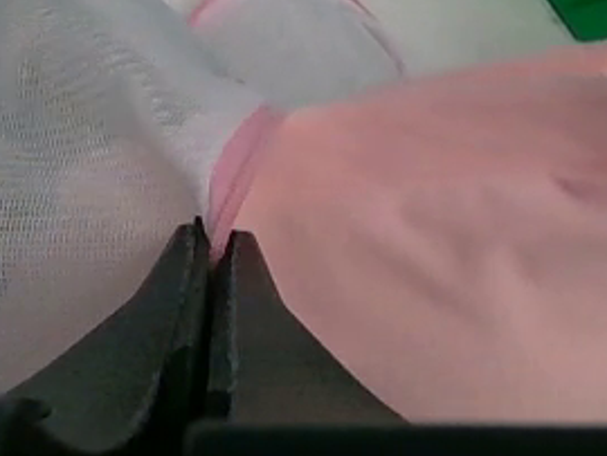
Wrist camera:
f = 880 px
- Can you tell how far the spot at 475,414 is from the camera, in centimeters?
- Maybe 17.1 cm.
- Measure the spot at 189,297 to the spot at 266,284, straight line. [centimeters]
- Around 1.2 cm.
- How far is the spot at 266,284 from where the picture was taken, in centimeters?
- Somewhere near 11.7 cm.
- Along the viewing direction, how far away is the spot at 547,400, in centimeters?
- It's about 17.2 cm away.
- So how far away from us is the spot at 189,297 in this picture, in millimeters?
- Roughly 109 mm.
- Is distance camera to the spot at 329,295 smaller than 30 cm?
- Yes
